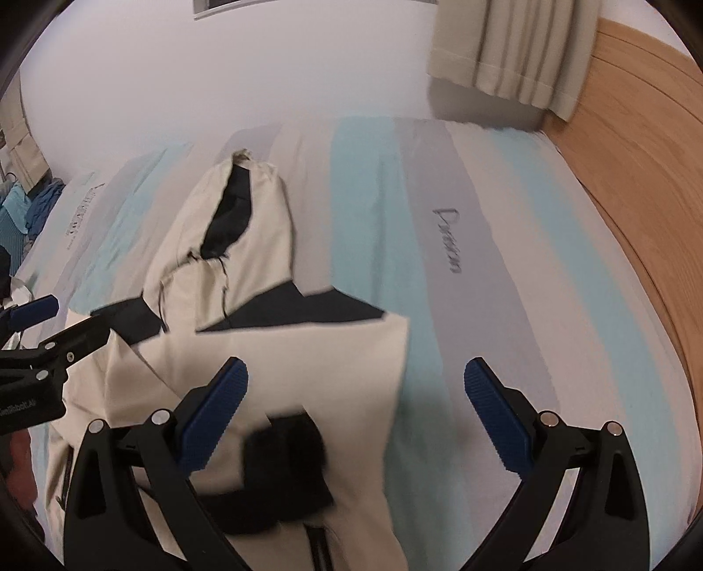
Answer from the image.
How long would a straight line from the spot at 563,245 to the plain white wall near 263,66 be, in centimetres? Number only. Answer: 82
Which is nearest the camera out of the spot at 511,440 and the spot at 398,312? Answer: spot at 511,440
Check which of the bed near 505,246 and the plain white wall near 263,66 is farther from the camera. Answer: plain white wall
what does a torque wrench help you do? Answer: it helps you tighten a bolt or nut to a specific torque.
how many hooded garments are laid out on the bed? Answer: there is one hooded garment on the bed.
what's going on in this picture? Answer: a cream and black hooded garment is spread out on a bed with a striped sheet, with black and blue gripper parts in the foreground.
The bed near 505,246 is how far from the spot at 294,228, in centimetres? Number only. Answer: 35
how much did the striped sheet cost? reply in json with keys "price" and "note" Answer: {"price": null, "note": "can't tell the price from a photo"}
